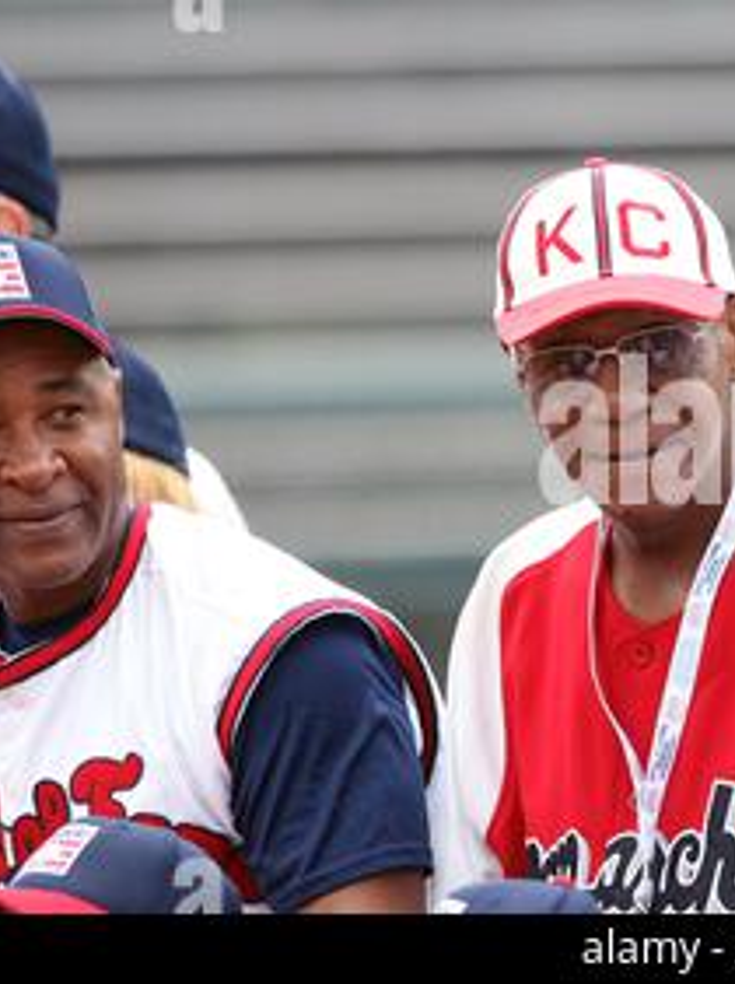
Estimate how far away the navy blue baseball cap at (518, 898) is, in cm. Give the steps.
Edge pixels: (435, 902), (599, 902)
Physical size ≈ 13.8 cm
Size in pixels = 599 - 435 = 164 px
Focal length ≈ 7140 px
Depth = focal length * physical size / size in pixels = 7140 * 13.8 / 164 = 600.8 cm
